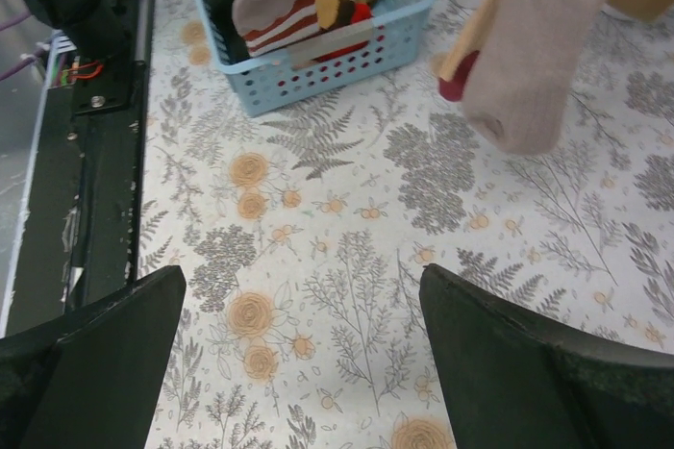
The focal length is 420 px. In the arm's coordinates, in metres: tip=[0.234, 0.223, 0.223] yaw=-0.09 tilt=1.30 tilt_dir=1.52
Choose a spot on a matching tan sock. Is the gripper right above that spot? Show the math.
Matching tan sock: pixel (517, 88)
Where the gripper would land: (336, 350)
Gap right in the image ≈ 0.123 m
Gap up in the image ≈ 0.130 m
Image right, in the arm's axes = (cos(yaw), sin(yaw)) = (cos(-0.09), sin(-0.09)) = (0.996, -0.090)
Image up, in the arm's axes = (-sin(yaw), cos(yaw)) = (0.090, 0.996)
Move = gap right * image right + gap up * image up = 0.123 * (0.996, -0.090) + 0.130 * (0.090, 0.996) = (0.134, 0.118) m
Target = tip + move = (0.234, 0.223) + (0.134, 0.118) = (0.368, 0.341) m
Length of the move = sqrt(0.134^2 + 0.118^2) = 0.179 m
Lined up (within 0.02 m)? 0.179 >= 0.02, so no
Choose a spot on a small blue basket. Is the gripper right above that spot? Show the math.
Small blue basket: pixel (273, 79)
Where the gripper would land: (336, 350)
Gap right in the image ≈ -0.048 m
Gap up in the image ≈ 0.245 m
Image right, in the arm's axes = (cos(yaw), sin(yaw)) = (cos(-0.09), sin(-0.09)) = (0.996, -0.090)
Image up, in the arm's axes = (-sin(yaw), cos(yaw)) = (0.090, 0.996)
Move = gap right * image right + gap up * image up = -0.048 * (0.996, -0.090) + 0.245 * (0.090, 0.996) = (-0.026, 0.248) m
Target = tip + move = (0.234, 0.223) + (-0.026, 0.248) = (0.208, 0.471) m
Length of the move = sqrt((-0.026)^2 + 0.248^2) = 0.249 m
Lined up (within 0.02 m)? 0.249 >= 0.02, so no
